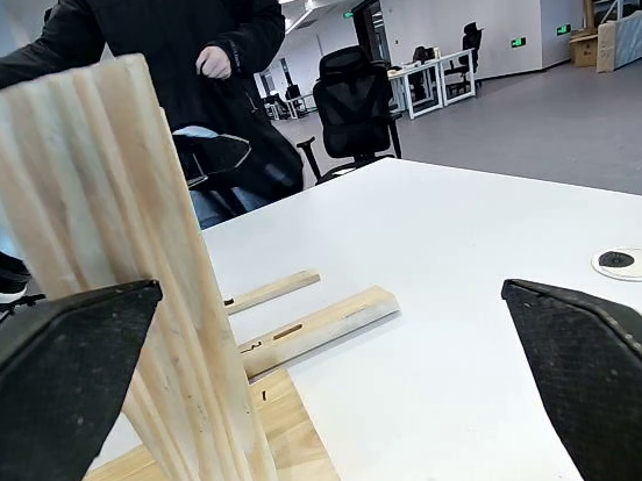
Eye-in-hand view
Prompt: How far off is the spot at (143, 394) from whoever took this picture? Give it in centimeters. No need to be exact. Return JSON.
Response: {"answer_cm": 12}

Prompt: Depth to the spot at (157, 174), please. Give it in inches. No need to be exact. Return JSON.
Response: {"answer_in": 4}

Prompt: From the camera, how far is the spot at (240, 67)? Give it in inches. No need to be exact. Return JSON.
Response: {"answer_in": 37}

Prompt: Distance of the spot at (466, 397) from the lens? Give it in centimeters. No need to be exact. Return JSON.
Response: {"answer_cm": 24}

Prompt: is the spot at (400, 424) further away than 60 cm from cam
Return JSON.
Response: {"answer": false}

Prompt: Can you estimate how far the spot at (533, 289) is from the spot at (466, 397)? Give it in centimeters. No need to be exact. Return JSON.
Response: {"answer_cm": 19}

